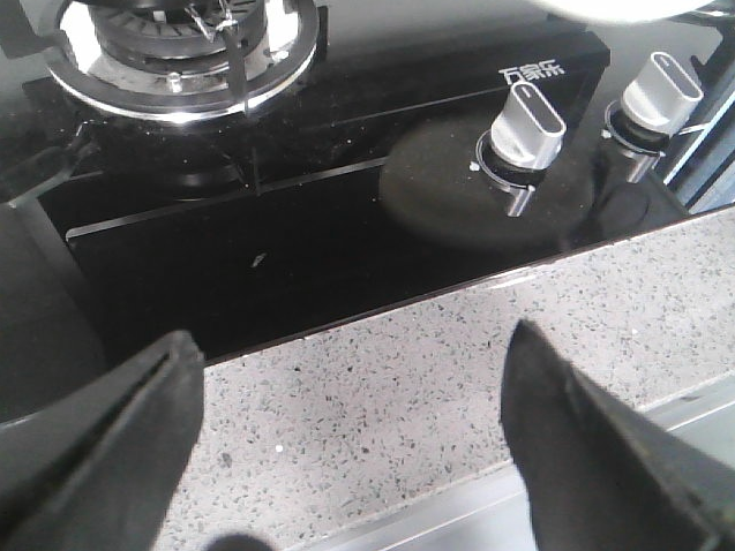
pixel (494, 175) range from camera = 331 millimetres
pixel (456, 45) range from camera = 391 millimetres
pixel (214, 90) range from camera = 337 millimetres
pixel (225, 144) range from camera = 330 millimetres
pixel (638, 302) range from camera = 298 millimetres
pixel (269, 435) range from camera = 248 millimetres
